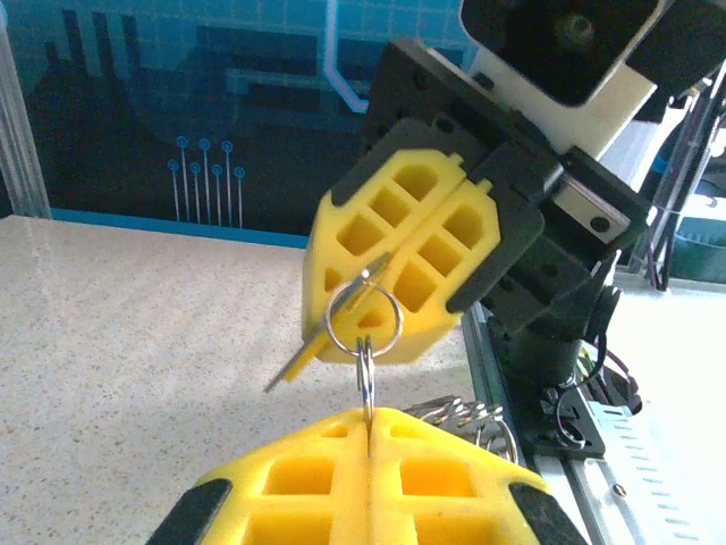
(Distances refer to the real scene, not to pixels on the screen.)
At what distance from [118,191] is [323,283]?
755 mm

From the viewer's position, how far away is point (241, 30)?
24.24 inches

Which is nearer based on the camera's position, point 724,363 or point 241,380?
point 241,380

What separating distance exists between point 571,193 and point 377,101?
7.3 centimetres

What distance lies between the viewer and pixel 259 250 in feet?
2.18

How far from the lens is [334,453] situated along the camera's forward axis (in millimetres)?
72

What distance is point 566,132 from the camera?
0.14 meters

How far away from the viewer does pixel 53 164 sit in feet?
2.39

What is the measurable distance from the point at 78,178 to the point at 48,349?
16.65 inches

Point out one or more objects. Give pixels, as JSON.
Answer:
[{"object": "thin silver metal keyring", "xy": [366, 384]}]

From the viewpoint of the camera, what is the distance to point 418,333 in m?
0.12

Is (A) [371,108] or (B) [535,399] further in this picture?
(B) [535,399]

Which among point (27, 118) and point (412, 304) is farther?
point (27, 118)

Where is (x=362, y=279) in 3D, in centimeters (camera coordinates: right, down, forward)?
(0.0, 0.2, 11.6)

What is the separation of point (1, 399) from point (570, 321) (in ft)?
1.58

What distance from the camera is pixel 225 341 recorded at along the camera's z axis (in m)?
0.46

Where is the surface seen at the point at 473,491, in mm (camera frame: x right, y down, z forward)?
(16, 32, 64)

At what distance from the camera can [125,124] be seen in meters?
0.69
